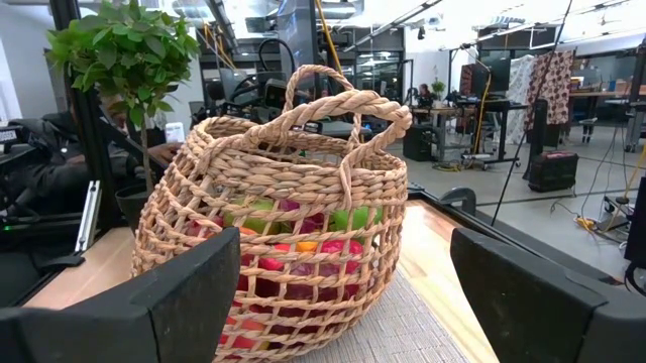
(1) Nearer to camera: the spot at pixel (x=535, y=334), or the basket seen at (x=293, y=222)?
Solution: spot at pixel (x=535, y=334)
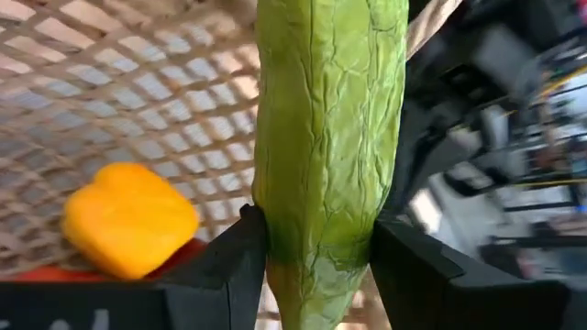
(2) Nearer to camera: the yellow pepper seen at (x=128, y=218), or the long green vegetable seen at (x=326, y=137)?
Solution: long green vegetable
